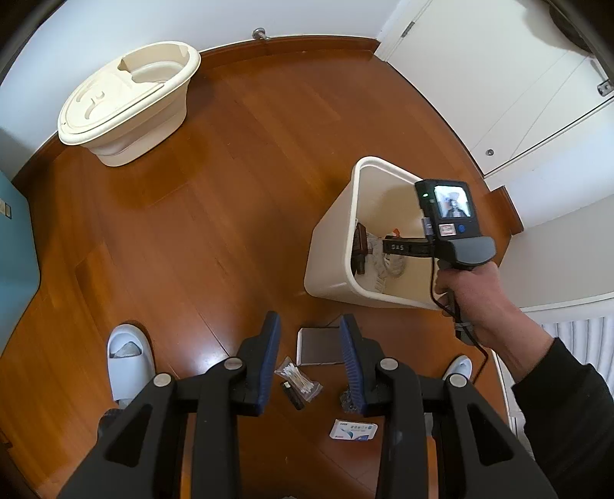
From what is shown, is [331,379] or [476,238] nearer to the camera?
[476,238]

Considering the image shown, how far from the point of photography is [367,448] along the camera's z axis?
51.0 centimetres

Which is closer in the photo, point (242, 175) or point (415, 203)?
point (415, 203)

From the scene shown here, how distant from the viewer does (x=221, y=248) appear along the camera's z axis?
519mm

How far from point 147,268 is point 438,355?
0.88 m

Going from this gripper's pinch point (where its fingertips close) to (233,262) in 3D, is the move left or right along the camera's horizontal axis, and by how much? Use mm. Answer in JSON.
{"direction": "left", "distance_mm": 166}

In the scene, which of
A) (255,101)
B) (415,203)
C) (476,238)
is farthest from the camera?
(255,101)

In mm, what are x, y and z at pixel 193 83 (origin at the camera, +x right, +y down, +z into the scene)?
(-401, -624, 580)

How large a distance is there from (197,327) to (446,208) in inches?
20.68

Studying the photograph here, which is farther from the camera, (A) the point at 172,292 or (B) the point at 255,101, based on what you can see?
(B) the point at 255,101

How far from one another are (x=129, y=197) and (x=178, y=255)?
22.6 centimetres

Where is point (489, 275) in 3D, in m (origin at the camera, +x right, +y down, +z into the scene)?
(0.239, 0.021, 0.235)

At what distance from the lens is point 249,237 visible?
1.779 feet

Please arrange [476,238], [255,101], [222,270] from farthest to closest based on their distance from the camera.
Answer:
[255,101], [222,270], [476,238]

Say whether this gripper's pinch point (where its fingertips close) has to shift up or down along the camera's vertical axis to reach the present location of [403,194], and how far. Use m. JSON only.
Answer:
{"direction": "up", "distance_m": 0.158}

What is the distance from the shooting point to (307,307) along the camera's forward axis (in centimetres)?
54.9

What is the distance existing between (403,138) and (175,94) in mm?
797

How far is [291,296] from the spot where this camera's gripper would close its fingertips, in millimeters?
417

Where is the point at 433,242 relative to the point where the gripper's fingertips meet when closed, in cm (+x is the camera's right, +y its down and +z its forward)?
(17.0, -5.8, 15.0)

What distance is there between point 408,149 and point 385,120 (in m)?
0.15

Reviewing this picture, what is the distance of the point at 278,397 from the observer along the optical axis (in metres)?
0.48

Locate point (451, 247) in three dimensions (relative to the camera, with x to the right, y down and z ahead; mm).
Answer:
(180, -14, 250)

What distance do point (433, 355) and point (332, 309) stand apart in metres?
0.39

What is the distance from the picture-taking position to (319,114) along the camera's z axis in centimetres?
68.3

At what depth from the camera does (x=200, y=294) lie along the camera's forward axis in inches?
19.13

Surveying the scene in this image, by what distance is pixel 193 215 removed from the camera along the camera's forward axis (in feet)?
1.69

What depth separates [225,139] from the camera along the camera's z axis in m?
0.57
